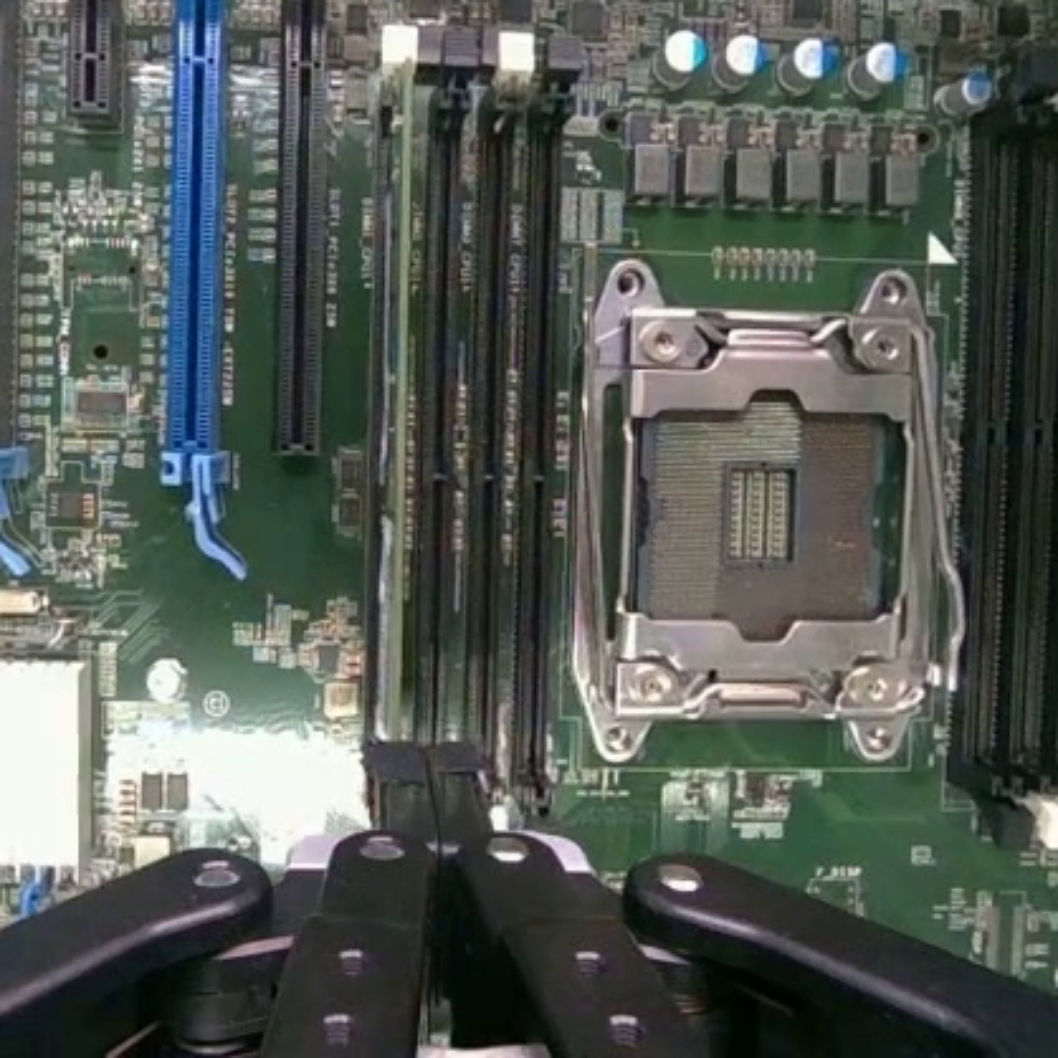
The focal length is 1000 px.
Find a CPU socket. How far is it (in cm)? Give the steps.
Location: (760, 504)
Edges: (766, 312), (766, 717)
Size in pixels = 717 − 312 = 405 px
True size ≈ 8.4 cm
Depth = focal length × true size ÷ size in pixels = 1000 × 8.4 ÷ 405 = 20.7 cm
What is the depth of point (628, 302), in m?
0.206
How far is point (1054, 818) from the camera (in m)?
0.196
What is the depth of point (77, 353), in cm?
20.2
